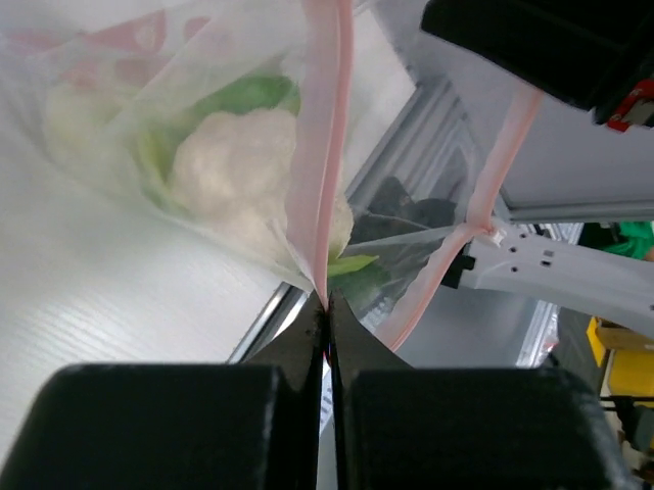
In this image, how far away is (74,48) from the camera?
299mm

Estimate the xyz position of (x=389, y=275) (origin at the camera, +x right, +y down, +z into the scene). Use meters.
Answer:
(0.070, 0.032, 0.474)

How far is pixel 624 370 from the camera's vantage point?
355.2 cm

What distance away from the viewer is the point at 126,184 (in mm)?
325

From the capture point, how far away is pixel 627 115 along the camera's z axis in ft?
0.491

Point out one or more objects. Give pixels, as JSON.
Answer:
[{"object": "pink zipper", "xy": [332, 153]}]

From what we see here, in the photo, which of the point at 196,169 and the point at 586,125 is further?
the point at 586,125

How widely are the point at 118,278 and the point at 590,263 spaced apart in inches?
15.91

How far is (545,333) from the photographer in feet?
2.821

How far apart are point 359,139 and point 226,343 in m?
0.289

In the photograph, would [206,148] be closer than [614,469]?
No

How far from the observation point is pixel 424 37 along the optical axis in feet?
1.898

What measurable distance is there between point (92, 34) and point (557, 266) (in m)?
0.433

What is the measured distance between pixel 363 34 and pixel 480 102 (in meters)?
0.230

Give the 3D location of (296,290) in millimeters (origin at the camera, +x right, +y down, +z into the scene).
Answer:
(-37, 47, 442)

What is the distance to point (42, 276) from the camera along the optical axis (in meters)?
0.292

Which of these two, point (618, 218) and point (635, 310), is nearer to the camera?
point (635, 310)

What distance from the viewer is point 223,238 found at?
379 mm
